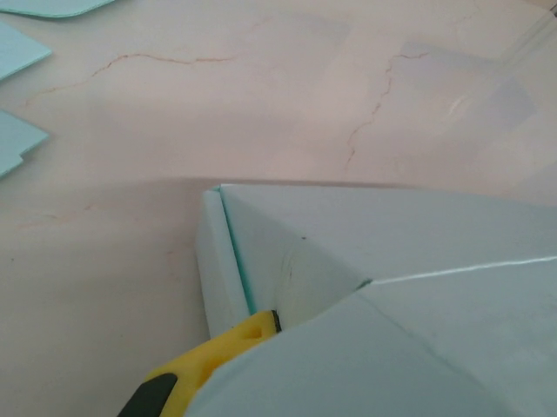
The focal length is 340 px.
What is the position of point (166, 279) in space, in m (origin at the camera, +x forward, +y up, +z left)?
(0.154, -0.032, 0.051)

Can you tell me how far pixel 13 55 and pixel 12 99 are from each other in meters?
0.03

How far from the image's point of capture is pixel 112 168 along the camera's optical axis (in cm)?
16.9

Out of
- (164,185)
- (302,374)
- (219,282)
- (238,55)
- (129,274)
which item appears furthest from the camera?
(238,55)

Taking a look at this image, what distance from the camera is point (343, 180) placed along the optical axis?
0.735 ft

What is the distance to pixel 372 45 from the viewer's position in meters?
0.32

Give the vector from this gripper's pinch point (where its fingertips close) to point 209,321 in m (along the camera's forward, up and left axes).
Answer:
(0.053, -0.014, 0.031)

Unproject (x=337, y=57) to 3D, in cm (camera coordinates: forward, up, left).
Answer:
(29.0, 12.8, -5.0)

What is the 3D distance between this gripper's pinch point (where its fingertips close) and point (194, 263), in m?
0.08

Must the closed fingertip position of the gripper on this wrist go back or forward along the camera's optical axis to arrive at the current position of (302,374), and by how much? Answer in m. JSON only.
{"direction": "back", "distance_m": 0.031}

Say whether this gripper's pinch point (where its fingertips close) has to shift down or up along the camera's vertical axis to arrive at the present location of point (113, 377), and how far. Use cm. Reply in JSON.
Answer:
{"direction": "down", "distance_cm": 3.0}

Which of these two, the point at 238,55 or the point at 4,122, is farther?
the point at 238,55

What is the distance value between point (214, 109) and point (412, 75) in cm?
21.2

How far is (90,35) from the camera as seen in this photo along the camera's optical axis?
203 millimetres

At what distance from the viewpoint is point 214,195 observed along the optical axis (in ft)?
0.52

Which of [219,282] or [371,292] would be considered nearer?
[371,292]

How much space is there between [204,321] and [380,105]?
219 mm

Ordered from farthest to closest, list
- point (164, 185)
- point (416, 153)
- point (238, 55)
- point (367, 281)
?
point (416, 153)
point (238, 55)
point (164, 185)
point (367, 281)

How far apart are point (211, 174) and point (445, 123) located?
0.23m

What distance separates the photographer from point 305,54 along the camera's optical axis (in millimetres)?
275

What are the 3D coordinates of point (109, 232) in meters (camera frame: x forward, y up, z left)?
(0.154, -0.011, 0.077)

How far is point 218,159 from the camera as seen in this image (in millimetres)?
195

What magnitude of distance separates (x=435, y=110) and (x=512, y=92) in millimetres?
158

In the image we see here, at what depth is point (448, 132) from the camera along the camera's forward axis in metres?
0.30

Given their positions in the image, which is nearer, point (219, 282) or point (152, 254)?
point (219, 282)

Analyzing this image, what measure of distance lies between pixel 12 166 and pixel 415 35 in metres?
0.38

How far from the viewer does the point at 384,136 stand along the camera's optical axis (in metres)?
0.26
